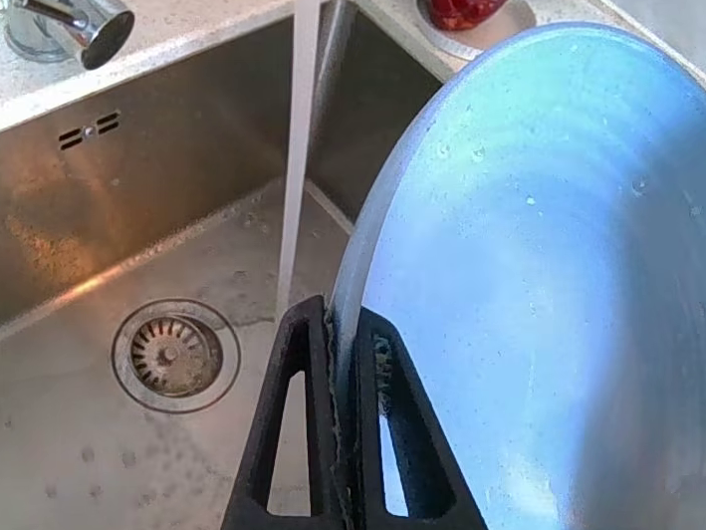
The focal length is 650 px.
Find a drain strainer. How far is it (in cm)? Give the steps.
Position in the image: (174, 350)
Edge pixels: (113, 356), (239, 356)
Apparent span = 239 − 113 = 126 px
True span ≈ 12.0 cm
Depth = focal length × true span ÷ apparent span = 650 × 12.0 ÷ 126 = 61.9 cm
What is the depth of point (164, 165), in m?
0.582
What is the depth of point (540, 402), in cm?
22.7
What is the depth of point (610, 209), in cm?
23.2
